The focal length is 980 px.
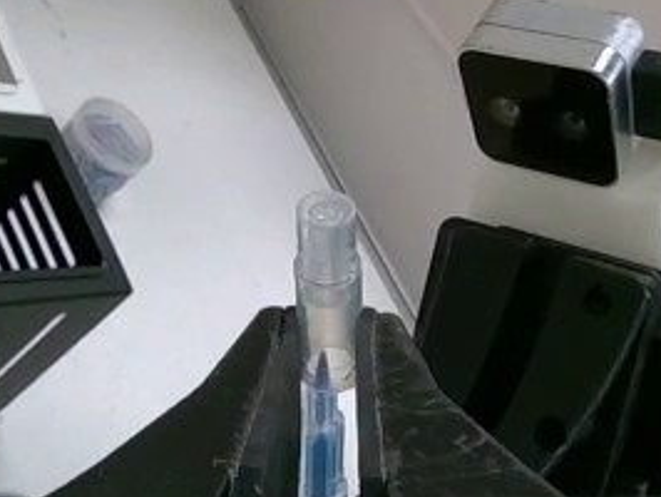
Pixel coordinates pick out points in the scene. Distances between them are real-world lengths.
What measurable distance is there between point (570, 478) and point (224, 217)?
1.916 feet

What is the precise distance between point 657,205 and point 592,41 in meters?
0.04

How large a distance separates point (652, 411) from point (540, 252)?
0.166ft

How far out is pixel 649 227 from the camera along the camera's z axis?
238 millimetres

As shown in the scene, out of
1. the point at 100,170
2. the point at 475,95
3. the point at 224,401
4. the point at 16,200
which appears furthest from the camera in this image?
the point at 100,170

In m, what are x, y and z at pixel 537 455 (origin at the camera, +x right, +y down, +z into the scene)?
(0.047, 0.047, 0.220)

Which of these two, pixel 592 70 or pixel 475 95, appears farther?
pixel 475 95

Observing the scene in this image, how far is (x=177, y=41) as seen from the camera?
0.89 metres

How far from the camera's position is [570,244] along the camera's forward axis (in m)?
0.25

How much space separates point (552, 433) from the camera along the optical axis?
22.3 cm

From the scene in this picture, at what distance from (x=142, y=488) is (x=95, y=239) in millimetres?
404

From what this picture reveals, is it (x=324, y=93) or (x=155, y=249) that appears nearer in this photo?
(x=155, y=249)

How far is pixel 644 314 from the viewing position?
0.740ft

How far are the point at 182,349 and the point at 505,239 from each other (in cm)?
45.7

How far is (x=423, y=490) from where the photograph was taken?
8.1cm

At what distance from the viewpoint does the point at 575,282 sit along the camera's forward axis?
0.23 metres

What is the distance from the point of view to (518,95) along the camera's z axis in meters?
0.24

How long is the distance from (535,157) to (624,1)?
2.172 ft

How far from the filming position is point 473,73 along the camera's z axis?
0.786 ft

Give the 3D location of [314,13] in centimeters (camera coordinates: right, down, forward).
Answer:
(-1.7, -25.5, 105.2)

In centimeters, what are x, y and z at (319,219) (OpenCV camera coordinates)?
(-0.2, -0.4, 14.1)

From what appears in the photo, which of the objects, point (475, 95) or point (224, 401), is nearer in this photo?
point (224, 401)

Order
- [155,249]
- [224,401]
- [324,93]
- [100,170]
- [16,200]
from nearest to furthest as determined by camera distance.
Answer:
[224,401] → [16,200] → [100,170] → [155,249] → [324,93]
